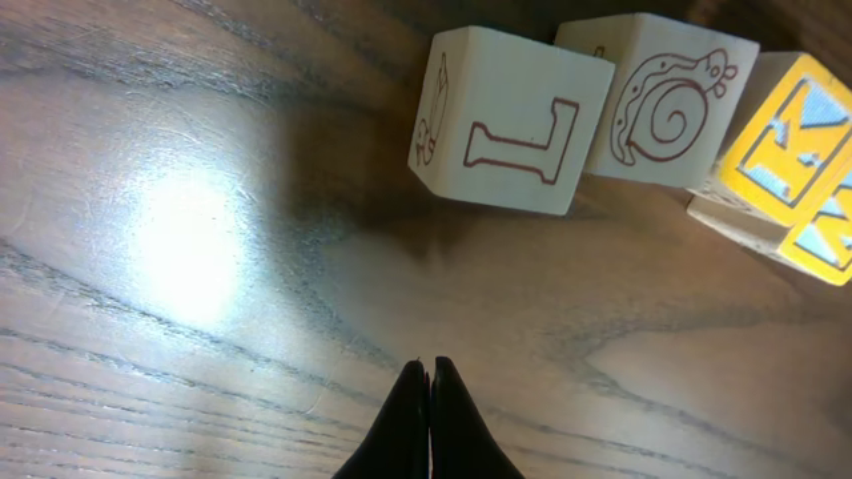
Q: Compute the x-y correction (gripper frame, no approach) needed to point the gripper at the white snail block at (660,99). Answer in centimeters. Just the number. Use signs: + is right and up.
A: [4.7, 6.1]
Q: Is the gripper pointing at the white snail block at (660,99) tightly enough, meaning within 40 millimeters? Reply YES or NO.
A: NO
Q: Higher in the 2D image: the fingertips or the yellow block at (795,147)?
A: the yellow block at (795,147)
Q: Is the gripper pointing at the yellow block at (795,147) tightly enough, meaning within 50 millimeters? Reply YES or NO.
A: NO
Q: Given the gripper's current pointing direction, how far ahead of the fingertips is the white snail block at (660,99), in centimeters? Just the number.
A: 1.6
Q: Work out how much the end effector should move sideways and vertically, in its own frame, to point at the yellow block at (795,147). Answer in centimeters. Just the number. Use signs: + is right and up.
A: [8.2, 5.0]
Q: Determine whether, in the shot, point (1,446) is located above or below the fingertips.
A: below
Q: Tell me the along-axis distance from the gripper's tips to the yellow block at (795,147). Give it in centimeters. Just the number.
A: 2.2
